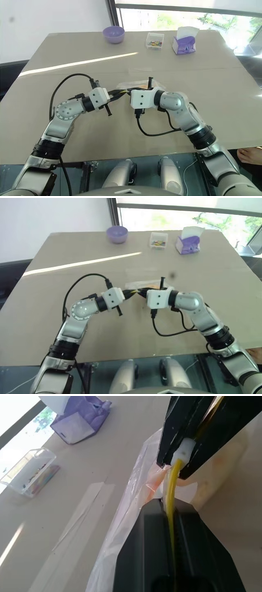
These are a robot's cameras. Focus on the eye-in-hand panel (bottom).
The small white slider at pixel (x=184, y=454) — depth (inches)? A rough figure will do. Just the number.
3
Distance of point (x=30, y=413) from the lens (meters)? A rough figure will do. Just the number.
0.82
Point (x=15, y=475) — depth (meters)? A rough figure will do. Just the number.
0.50
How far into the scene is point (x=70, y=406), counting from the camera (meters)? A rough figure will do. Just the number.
0.47
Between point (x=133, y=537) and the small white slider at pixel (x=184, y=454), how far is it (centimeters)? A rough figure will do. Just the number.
4
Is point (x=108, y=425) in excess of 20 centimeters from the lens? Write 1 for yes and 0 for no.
1
